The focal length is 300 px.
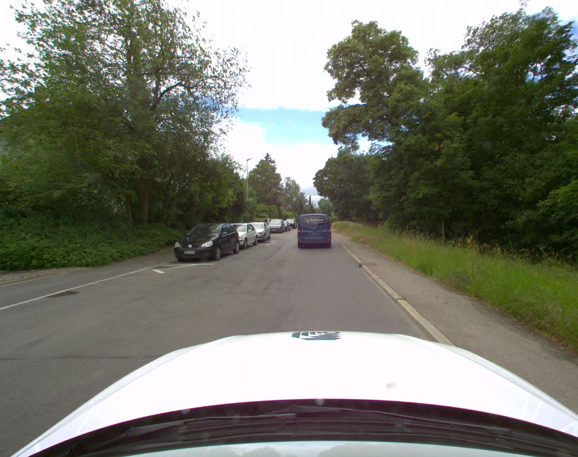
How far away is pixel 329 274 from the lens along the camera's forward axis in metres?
8.20

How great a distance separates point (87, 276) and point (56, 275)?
3.13ft

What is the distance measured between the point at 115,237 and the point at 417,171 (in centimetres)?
1469

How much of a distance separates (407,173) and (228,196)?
1380 centimetres

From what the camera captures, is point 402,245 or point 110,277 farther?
point 402,245

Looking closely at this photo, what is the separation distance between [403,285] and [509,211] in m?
12.4

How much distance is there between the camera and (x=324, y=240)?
1532 cm

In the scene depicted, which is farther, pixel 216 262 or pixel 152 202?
pixel 152 202

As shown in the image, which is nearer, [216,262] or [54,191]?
[216,262]

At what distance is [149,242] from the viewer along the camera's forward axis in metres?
13.6

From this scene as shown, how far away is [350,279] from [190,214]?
13.2m

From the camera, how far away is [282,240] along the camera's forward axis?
72.5 ft

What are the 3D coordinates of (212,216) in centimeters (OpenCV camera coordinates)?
(-618, -98, 2483)

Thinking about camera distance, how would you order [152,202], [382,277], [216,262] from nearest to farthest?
[382,277]
[216,262]
[152,202]

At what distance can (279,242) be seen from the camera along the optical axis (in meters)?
20.6

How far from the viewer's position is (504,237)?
17194mm

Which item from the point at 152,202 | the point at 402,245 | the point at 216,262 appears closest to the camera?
the point at 402,245

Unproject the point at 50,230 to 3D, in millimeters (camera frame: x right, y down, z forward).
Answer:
(-8032, 50, 10723)

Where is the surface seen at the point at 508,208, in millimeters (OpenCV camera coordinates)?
(11727, -1036, 14869)

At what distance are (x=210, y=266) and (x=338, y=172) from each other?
90.1 feet

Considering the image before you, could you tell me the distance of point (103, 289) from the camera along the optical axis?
7168mm

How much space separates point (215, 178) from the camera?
20280mm

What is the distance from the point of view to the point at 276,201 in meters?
64.6
